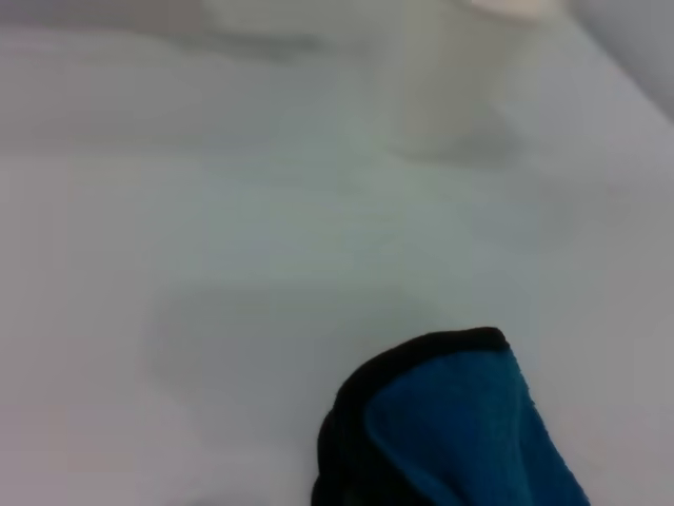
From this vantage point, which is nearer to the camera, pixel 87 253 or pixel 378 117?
pixel 87 253

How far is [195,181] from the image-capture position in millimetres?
290

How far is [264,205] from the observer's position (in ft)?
0.96

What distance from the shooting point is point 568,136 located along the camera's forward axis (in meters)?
0.41

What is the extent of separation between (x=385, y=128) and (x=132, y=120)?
131 millimetres

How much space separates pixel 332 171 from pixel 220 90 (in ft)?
0.25

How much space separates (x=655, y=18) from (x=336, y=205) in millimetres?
318

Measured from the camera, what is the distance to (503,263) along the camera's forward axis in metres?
0.32

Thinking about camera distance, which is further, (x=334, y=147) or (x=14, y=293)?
(x=334, y=147)

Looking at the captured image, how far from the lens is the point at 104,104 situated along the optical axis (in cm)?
30.5

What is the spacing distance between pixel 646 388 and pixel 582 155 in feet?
0.54

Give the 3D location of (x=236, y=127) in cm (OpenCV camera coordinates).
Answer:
(-5.4, -6.4, 32.2)

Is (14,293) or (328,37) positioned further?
(328,37)

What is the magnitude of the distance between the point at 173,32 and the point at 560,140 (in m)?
0.24

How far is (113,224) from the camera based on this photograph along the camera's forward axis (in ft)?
0.86

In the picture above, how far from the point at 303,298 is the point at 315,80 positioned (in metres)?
0.15

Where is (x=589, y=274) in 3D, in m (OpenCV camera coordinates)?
(0.127, 0.010, 0.333)

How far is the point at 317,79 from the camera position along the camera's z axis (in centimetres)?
36.6

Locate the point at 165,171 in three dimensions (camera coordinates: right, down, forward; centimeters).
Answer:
(-8.1, -3.8, 28.9)

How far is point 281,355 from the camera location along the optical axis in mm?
243

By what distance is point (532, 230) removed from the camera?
34.3cm
